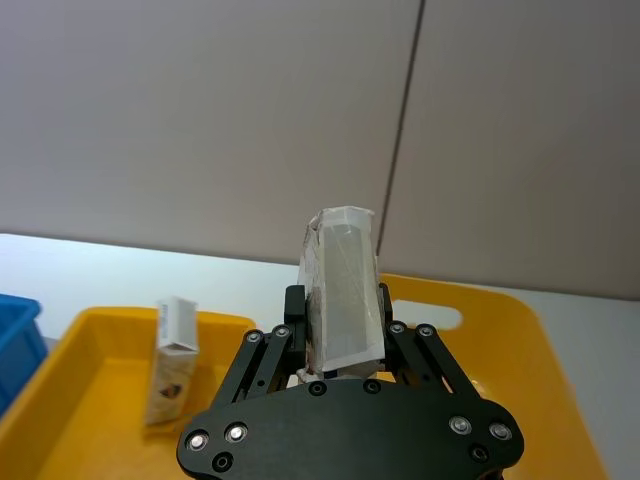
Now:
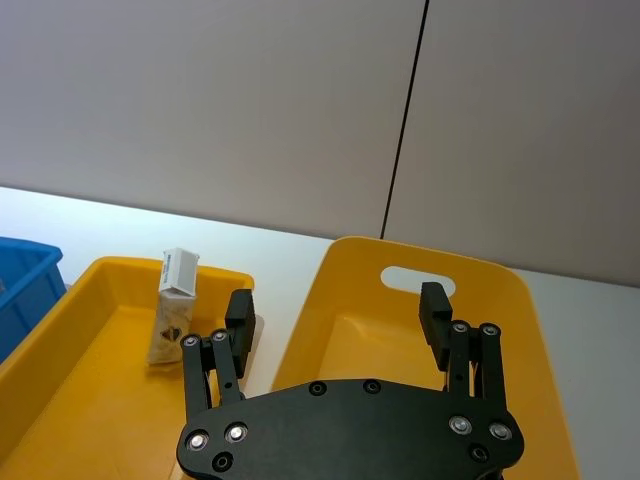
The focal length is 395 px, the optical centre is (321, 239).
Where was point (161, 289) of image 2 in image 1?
[160, 346]
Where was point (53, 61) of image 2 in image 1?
[24, 96]
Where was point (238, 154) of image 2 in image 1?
[227, 187]
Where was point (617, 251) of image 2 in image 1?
[610, 268]
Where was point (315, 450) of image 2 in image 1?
on the gripper
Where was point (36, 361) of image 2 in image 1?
[18, 437]
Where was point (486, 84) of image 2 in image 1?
[480, 111]
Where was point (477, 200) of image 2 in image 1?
[473, 224]
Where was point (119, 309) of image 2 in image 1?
[106, 362]
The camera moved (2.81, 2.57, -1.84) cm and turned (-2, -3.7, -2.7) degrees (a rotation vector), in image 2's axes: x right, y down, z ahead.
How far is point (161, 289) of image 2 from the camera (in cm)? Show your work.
Same point in image 1: (160, 346)
Lens distortion: small
With the camera's turn undone = (160, 346) rotated by (2, 3.7, 2.7) degrees = (186, 322)
Parallax in y = 322 - 289 = 33 px
Pixels from centre = 322 - 239 = 83 px
Depth = (focal length * move down - pixels from centre * move ahead) / parallax = (395 * 2.57 - 83 * (-1.84)) / 33 = (1015.15 - (-152.72)) / 33 = 1167.87 / 33 = 35.4 cm
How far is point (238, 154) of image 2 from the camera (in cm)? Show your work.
Same point in image 1: (227, 187)
Lens distortion: small
With the camera's turn undone = (227, 187) rotated by (2, 3.7, 2.7) degrees = (256, 170)
Parallax in x = 256 - 238 = 18 px
Pixels from centre = 256 - 321 = -65 px
Depth = (focal length * move right - pixels from centre * move ahead) / parallax = (395 * 2.81 - (-65) * (-1.84)) / 18 = (1109.95 - 119.6) / 18 = 990.35 / 18 = 55.0 cm
